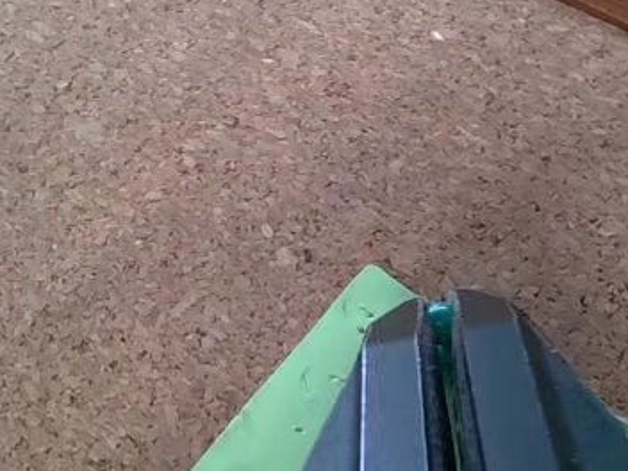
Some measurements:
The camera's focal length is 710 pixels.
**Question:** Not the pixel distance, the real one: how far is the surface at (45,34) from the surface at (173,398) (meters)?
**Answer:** Best guess: 0.099 m.

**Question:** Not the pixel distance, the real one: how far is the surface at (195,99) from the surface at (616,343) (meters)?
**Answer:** Best guess: 0.097 m.

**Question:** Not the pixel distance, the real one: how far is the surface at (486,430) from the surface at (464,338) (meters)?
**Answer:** Best guess: 0.017 m.

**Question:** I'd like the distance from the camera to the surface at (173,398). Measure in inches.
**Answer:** It's 4.7 in away.

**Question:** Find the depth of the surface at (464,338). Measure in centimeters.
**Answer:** Somewhere near 8.2 cm.

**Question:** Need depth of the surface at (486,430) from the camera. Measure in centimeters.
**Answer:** It's roughly 6.7 cm from the lens.

